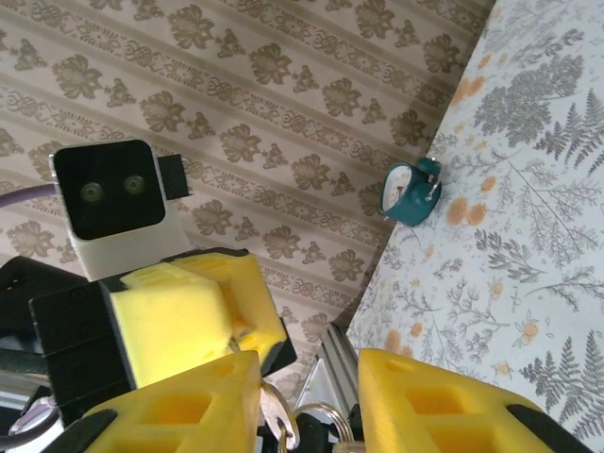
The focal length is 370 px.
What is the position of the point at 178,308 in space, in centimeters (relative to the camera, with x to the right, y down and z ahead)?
(-3.6, 2.3, 10.4)

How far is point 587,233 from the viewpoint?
30.5cm

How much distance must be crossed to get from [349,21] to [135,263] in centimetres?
60.0

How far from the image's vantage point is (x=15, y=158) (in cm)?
58.8

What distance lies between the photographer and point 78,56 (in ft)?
1.871

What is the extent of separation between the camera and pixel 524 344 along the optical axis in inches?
12.76

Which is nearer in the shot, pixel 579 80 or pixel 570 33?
pixel 579 80

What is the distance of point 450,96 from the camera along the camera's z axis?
67.9 centimetres

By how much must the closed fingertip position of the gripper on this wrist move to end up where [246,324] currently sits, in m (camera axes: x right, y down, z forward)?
(-0.018, -0.007, 0.014)

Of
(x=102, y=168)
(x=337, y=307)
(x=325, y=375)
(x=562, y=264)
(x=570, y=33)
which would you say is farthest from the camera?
(x=337, y=307)

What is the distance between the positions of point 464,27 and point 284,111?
358 mm

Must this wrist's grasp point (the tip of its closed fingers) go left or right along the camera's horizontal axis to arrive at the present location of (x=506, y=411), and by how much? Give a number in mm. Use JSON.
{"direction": "right", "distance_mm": 33}

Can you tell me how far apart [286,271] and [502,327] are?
0.422 m

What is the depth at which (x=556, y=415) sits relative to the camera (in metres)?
0.278

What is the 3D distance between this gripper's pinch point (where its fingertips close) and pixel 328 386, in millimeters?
614

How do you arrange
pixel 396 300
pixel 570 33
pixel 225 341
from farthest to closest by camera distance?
1. pixel 396 300
2. pixel 570 33
3. pixel 225 341

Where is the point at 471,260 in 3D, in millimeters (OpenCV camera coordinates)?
(193, 40, 425)

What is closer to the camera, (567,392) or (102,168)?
(102,168)

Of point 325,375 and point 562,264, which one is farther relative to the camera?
point 325,375

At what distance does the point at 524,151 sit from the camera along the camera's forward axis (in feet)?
1.328

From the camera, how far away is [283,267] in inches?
27.79

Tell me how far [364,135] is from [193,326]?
61.7 cm

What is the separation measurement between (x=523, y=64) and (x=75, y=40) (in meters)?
0.645

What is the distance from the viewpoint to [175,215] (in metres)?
0.185

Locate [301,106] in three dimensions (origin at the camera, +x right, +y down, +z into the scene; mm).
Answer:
(-6, -209, 642)

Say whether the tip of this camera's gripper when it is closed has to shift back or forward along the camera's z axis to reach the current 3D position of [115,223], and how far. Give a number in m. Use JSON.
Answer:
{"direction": "forward", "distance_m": 0.075}

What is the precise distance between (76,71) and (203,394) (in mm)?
668
